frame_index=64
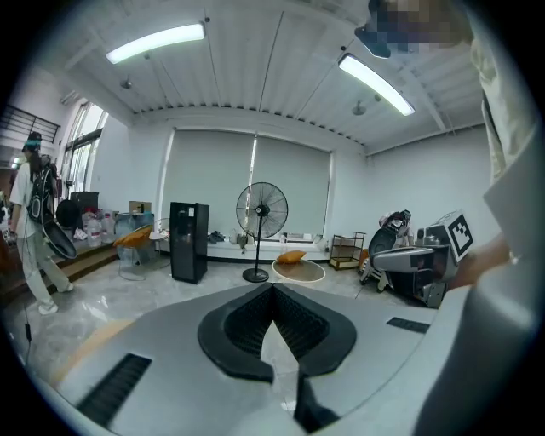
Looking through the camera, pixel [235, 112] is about 2.09 m away.
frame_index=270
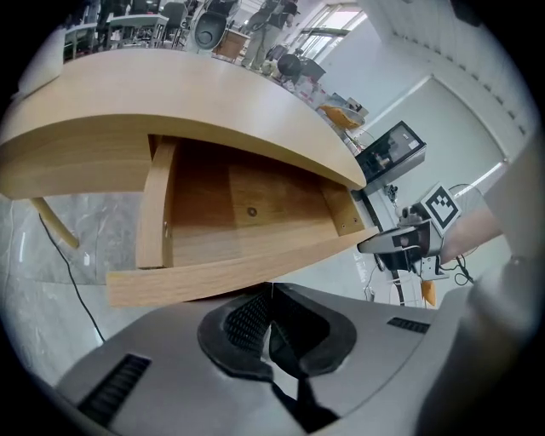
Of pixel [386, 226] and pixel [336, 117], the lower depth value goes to pixel [336, 117].
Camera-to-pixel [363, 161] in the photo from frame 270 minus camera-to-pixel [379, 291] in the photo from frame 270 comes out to 0.40 m.
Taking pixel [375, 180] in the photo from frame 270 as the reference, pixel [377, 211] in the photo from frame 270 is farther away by 0.55 m.
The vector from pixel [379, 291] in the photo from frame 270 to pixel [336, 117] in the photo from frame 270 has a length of 2.04 m.
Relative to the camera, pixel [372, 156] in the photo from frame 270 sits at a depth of 1.19 m.
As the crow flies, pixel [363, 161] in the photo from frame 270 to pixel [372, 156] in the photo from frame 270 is 0.13 m.
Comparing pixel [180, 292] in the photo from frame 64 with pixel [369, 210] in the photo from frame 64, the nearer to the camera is pixel [180, 292] in the photo from frame 64.
